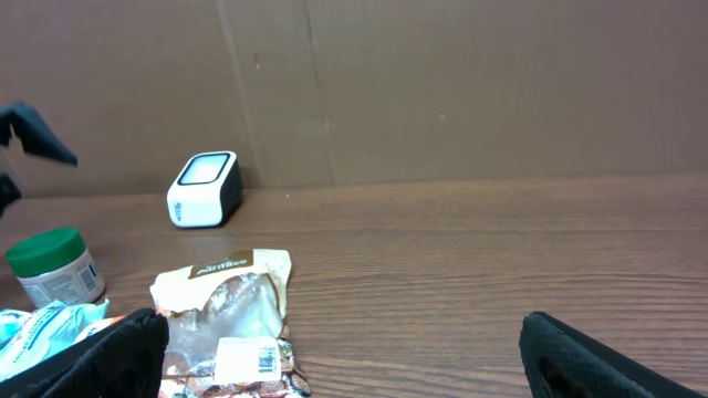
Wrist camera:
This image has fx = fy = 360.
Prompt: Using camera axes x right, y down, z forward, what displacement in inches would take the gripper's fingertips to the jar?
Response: (-12.7, 1.3, 11.3)

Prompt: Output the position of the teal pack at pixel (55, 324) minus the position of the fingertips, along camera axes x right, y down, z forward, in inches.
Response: (-11.2, 3.5, 9.8)

